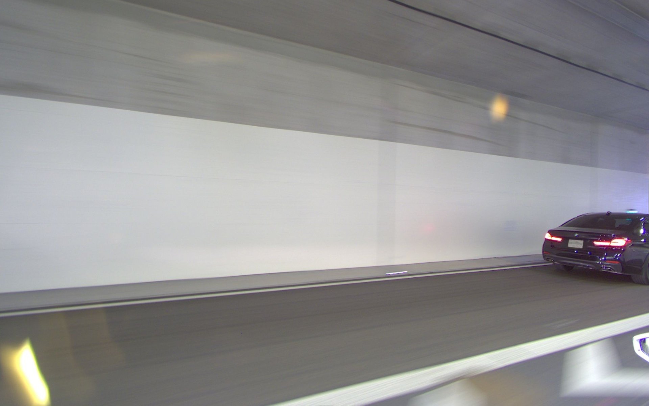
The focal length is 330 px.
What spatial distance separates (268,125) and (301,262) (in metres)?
2.93

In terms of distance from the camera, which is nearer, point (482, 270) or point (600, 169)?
point (482, 270)

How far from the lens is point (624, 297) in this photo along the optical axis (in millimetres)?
5915

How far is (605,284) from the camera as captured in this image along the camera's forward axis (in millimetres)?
6858

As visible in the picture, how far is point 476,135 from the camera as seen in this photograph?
9.86 metres

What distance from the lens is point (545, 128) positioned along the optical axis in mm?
11381

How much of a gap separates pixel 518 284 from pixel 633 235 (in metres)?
2.66

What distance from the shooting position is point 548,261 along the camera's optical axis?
23.9 ft

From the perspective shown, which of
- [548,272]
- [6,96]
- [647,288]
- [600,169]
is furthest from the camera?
[600,169]

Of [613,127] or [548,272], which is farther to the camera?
[613,127]

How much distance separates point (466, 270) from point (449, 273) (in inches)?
25.0

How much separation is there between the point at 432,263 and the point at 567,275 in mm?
2999

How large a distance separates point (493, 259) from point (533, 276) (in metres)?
2.13

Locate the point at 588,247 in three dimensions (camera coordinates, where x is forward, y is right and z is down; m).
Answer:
(6.63, 5.22, 0.81)

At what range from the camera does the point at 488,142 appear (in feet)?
33.3

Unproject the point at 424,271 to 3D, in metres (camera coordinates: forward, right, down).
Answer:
(7.75, 2.28, 1.48)

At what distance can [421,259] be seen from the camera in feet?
29.2

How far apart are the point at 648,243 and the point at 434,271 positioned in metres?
4.36

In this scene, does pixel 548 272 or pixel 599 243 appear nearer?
pixel 599 243

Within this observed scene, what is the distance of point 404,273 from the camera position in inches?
298

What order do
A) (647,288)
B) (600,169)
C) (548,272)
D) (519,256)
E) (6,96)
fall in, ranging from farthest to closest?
(600,169) → (519,256) → (548,272) → (647,288) → (6,96)

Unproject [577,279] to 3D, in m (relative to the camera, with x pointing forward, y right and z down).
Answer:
(7.12, 5.35, 1.51)

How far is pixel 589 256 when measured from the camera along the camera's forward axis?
6.22 metres
